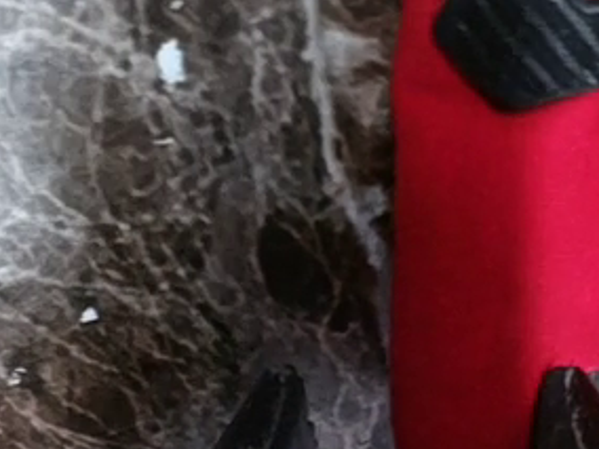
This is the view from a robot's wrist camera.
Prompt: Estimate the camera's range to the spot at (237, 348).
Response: 9.9 centimetres

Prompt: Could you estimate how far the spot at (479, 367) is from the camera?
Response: 8.7 centimetres

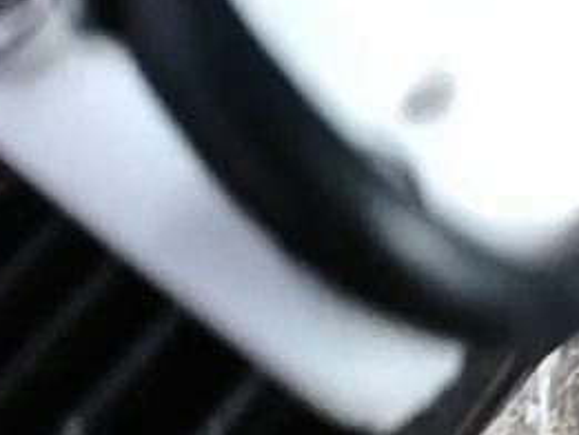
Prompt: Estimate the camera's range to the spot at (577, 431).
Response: 16.2 centimetres

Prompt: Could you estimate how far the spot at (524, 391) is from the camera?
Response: 16.1 centimetres

